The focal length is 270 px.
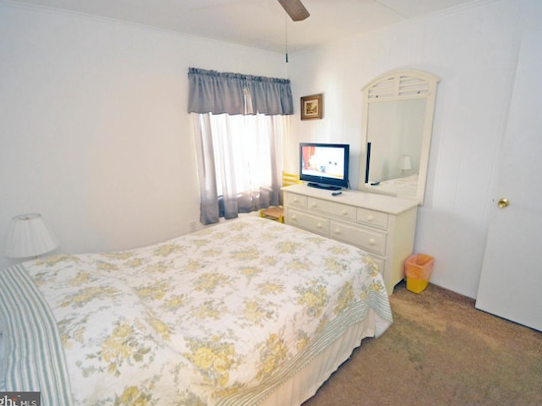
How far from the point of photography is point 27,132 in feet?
7.10

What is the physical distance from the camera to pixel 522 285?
1.92 m

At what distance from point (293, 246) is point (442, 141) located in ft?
5.35

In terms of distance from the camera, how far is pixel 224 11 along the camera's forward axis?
7.12 feet

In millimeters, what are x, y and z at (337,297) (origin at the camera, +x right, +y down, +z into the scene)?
(376, 526, 1498)

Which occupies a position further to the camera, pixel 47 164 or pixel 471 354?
pixel 47 164

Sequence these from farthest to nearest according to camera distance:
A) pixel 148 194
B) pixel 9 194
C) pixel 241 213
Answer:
pixel 241 213
pixel 148 194
pixel 9 194

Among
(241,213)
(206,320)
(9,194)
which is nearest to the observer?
(206,320)

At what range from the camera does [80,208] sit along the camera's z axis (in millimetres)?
2433

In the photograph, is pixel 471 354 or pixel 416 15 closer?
pixel 471 354

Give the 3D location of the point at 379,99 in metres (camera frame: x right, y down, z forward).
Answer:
(1.08, -1.03, 2.66)

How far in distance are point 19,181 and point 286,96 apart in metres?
2.75

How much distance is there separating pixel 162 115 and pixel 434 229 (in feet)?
9.22

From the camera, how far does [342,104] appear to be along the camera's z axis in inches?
119

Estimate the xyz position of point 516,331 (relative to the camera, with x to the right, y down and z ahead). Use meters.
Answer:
(1.82, 0.95, 1.90)

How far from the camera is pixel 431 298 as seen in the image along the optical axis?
2.35 meters

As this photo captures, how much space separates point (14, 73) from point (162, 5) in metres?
1.16

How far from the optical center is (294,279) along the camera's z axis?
1.49 meters

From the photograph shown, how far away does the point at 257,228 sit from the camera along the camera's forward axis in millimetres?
2267

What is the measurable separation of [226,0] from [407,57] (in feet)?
5.34

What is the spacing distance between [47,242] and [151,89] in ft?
5.04

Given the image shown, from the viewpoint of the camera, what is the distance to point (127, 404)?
88 centimetres

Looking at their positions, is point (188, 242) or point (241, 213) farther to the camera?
point (241, 213)
